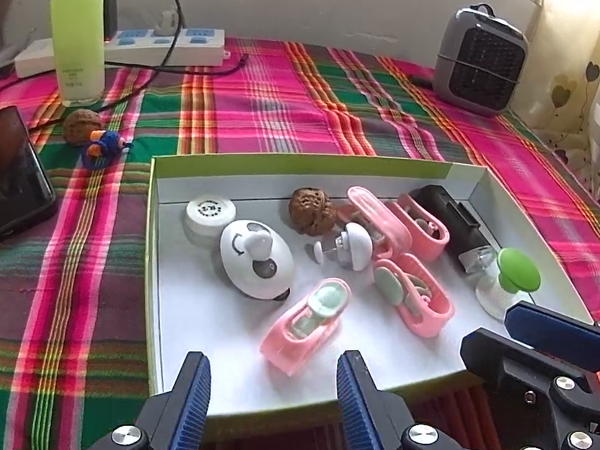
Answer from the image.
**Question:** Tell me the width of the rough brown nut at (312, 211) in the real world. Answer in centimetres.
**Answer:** Close to 2.6 centimetres.

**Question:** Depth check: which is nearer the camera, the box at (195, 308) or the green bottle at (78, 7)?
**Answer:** The box, it seems.

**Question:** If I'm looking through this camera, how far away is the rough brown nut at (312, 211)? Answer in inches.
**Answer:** Close to 8.1 inches.

